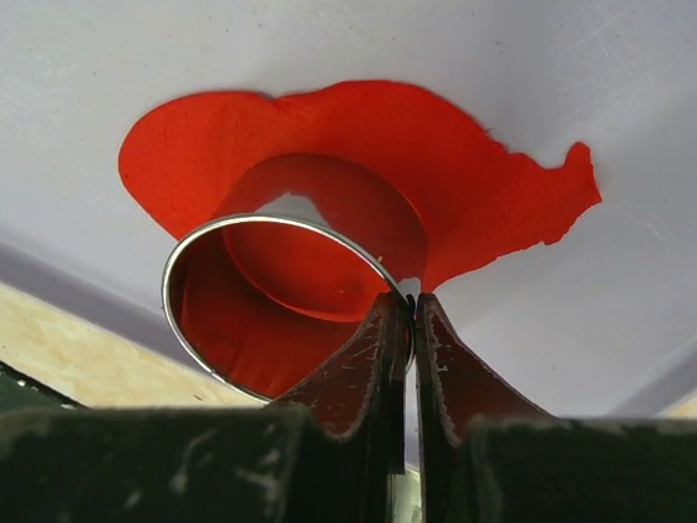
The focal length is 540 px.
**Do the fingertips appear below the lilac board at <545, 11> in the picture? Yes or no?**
Yes

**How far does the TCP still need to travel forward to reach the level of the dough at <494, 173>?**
About 3.0 cm

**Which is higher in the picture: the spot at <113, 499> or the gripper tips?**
The gripper tips

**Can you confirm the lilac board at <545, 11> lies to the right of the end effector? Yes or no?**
Yes

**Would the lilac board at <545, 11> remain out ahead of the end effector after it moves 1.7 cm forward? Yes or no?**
Yes

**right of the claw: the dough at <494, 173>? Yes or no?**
Yes

